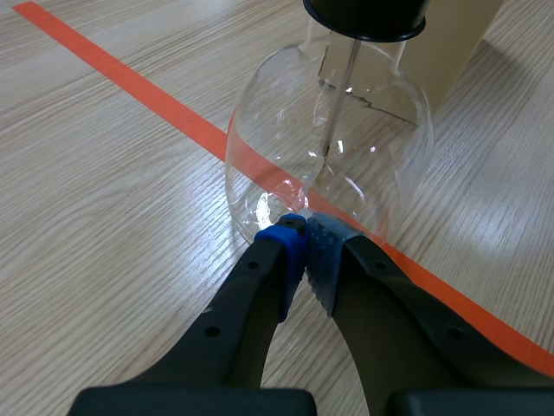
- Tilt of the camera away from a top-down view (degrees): 35
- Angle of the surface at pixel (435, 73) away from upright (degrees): 0
